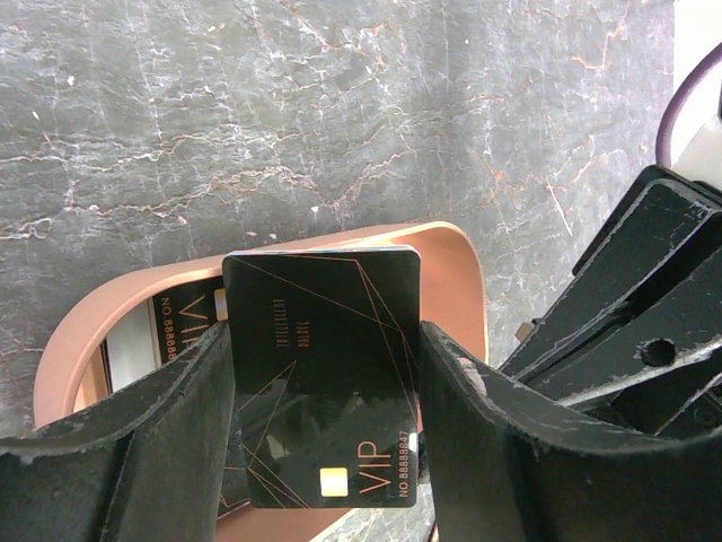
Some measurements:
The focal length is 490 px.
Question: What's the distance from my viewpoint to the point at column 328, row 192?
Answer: 22.4 centimetres from the camera.

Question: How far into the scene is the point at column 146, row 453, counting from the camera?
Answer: Looks like 6.9 centimetres.

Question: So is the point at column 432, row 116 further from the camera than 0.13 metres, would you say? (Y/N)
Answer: Y

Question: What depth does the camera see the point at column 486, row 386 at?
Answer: Roughly 9.5 centimetres from the viewpoint.

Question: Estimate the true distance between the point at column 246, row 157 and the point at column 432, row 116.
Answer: It comes to 13.1 centimetres.

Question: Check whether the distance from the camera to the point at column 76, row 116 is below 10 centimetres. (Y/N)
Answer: N

